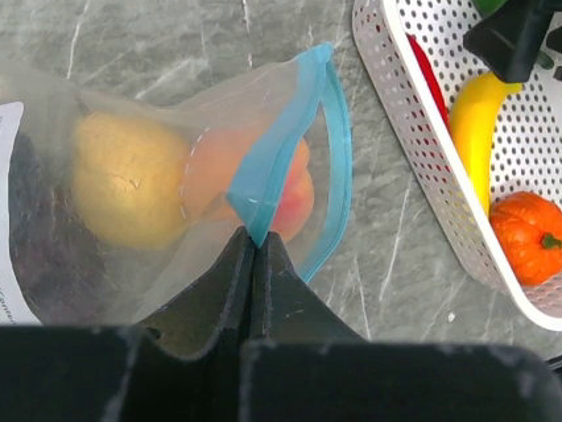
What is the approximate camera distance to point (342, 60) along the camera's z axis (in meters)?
0.418

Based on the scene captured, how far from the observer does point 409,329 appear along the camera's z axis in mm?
461

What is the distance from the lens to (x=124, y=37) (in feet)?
1.146

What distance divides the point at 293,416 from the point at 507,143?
0.511 meters

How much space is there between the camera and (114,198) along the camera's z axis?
0.934 feet

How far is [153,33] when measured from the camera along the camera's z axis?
35.7 cm

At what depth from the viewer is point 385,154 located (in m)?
0.440

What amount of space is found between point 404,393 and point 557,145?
563 millimetres

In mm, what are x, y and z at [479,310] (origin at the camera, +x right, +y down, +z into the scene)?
(188, 94, 493)

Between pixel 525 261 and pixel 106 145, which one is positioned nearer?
pixel 106 145

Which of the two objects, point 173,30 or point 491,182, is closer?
point 173,30

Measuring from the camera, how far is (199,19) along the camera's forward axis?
0.369 metres

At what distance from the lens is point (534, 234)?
44.0 centimetres

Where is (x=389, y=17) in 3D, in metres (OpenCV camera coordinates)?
(0.072, -0.128, 0.334)

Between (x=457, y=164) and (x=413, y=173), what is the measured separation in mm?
92

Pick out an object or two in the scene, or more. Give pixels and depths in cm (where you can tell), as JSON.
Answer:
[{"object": "orange tomato", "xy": [530, 236], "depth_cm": 43.8}, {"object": "zip-top bag", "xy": [61, 85], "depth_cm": 33.5}, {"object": "yellow lemon", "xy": [128, 181], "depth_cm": 28.3}, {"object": "zipper", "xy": [339, 144]}, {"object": "peach", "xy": [290, 191]}]

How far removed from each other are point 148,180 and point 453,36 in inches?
12.64

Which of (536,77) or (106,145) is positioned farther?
(536,77)
